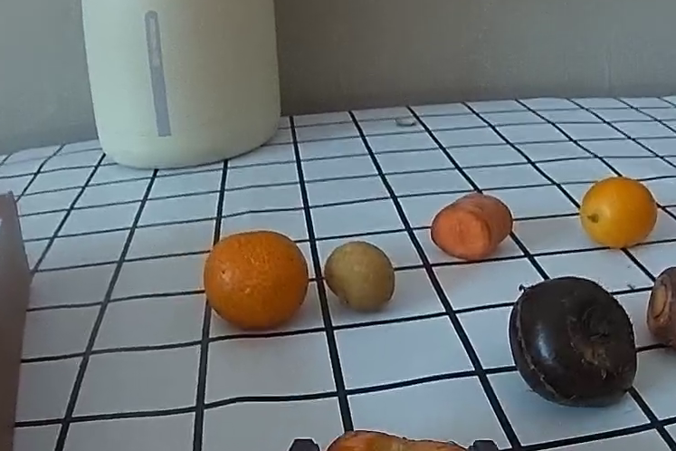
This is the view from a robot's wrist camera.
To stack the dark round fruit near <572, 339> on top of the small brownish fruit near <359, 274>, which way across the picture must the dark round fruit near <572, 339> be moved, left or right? Left.
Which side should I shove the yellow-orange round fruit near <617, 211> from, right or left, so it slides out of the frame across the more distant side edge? Right.
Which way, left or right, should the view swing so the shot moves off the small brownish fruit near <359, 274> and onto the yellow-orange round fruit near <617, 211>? Right.
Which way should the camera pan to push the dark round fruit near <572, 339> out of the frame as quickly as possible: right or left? Left.
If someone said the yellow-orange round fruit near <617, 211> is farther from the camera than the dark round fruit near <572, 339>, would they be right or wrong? Right.
